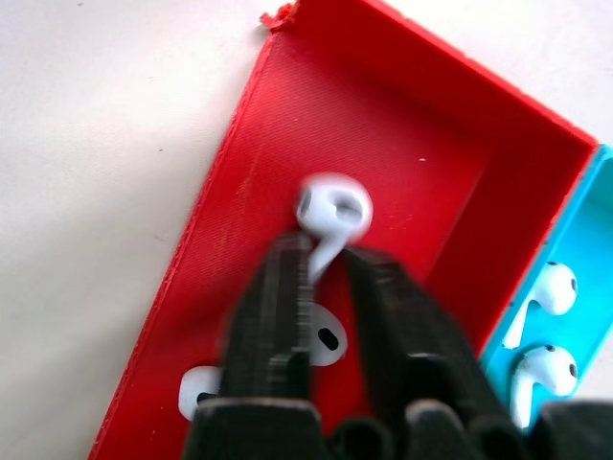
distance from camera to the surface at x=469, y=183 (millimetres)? about 113 millimetres
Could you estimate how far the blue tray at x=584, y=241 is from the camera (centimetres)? about 12.2 centimetres
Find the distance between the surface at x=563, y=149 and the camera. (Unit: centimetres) about 9.1 centimetres
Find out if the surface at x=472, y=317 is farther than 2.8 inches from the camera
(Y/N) Y
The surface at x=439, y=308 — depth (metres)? about 0.071 metres
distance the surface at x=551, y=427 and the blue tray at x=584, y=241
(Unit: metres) about 0.095 metres
